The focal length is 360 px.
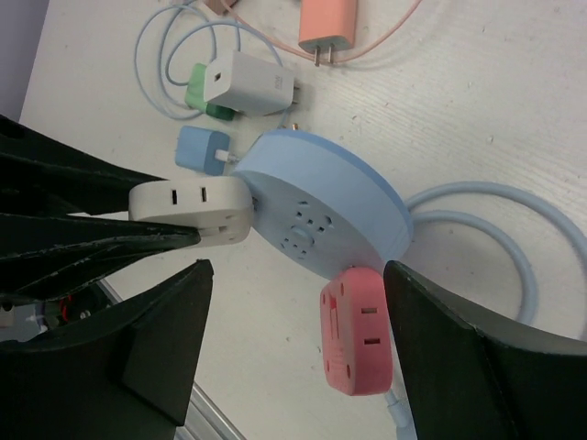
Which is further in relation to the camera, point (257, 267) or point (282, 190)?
point (257, 267)

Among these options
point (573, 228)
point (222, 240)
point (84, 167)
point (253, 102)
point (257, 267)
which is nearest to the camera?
point (84, 167)

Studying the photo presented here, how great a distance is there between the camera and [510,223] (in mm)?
233

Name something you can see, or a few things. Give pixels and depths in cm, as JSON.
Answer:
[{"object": "white charger", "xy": [252, 82], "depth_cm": 26.9}, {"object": "small blue plug", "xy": [201, 147], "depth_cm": 33.4}, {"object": "orange charger", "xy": [328, 21], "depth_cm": 26.9}, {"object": "pink plug", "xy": [358, 335], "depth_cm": 15.4}]

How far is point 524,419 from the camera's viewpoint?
0.061 meters

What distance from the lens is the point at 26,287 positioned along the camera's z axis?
15.1 centimetres

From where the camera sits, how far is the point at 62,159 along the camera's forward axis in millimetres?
140

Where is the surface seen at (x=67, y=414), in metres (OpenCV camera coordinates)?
(-0.039, 0.032, 0.060)

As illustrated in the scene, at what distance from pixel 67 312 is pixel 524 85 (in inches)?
22.22

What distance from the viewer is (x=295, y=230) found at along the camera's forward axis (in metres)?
0.183

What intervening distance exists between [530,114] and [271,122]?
0.202m

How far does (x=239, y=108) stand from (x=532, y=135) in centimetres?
21.8

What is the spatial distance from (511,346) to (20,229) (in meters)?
0.149

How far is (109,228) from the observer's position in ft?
0.476

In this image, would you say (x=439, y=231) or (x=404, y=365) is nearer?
(x=404, y=365)

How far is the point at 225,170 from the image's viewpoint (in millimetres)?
355

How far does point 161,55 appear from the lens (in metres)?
0.404

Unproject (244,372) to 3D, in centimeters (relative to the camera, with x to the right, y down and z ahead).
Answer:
(-5.4, 14.1, 34.5)
